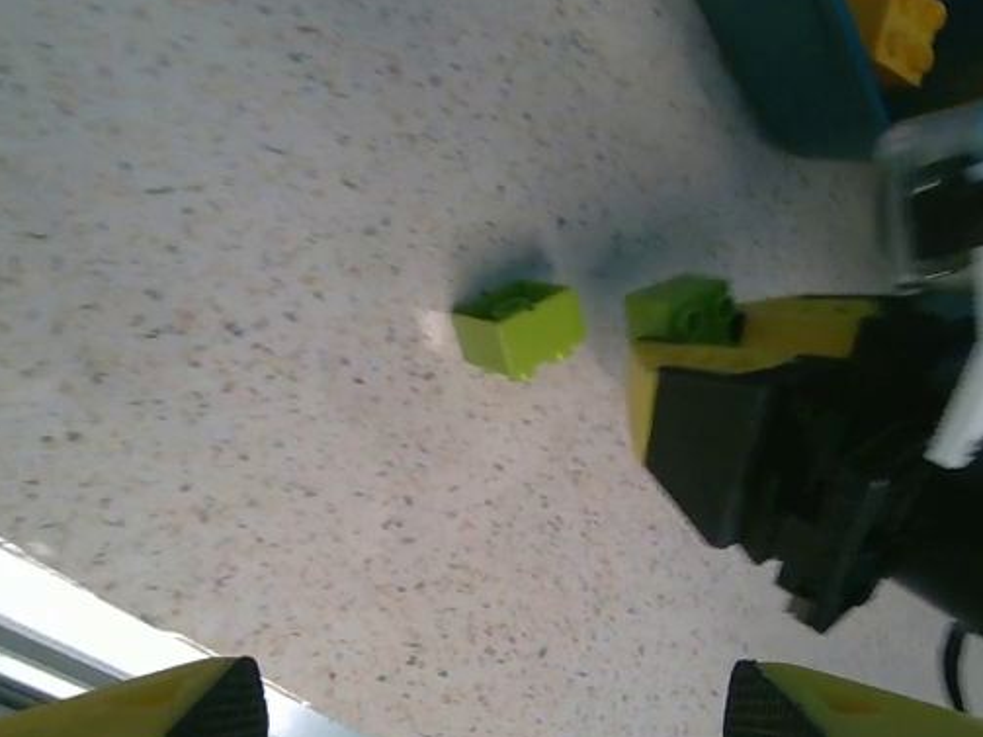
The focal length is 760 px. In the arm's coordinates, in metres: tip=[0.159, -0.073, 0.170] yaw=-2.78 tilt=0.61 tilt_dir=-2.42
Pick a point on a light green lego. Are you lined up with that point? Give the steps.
Light green lego: pixel (526, 323)
Where the gripper would land if lowered straight down: (200, 412)
Offset right in the picture ~ 0.094 m
Offset up in the picture ~ 0.023 m
Picture right, in the arm's axes = (cos(yaw), sin(yaw)) = (cos(-2.78), sin(-2.78)) = (-0.935, -0.354)
Picture up, in the arm's axes = (-sin(yaw), cos(yaw)) = (0.354, -0.935)
Move = offset right * picture right + offset up * picture up = 0.094 * (-0.935, -0.354) + 0.023 * (0.354, -0.935) = (-0.080, -0.055) m
Target = tip + move = (0.159, -0.073) + (-0.080, -0.055) = (0.079, -0.128) m
Length of the move = sqrt((-0.080)**2 + (-0.055)**2) = 0.097 m
Lined up (within 0.02 m)? 0.097 >= 0.02, so no
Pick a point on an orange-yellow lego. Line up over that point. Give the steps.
Orange-yellow lego: pixel (899, 18)
Where the gripper would land if lowered straight down: (200, 412)
Offset right in the picture ~ 0.258 m
Offset up in the picture ~ 0.129 m
Picture right, in the arm's axes = (cos(yaw), sin(yaw)) = (cos(-2.78), sin(-2.78)) = (-0.935, -0.354)
Picture up, in the arm's axes = (-sin(yaw), cos(yaw)) = (0.354, -0.935)
Move = offset right * picture right + offset up * picture up = 0.258 * (-0.935, -0.354) + 0.129 * (0.354, -0.935) = (-0.196, -0.212) m
Target = tip + move = (0.159, -0.073) + (-0.196, -0.212) = (-0.037, -0.285) m
Length of the move = sqrt((-0.196)**2 + (-0.212)**2) = 0.289 m
Lined up before moving (within 0.02 m)? 0.289 >= 0.02, so no
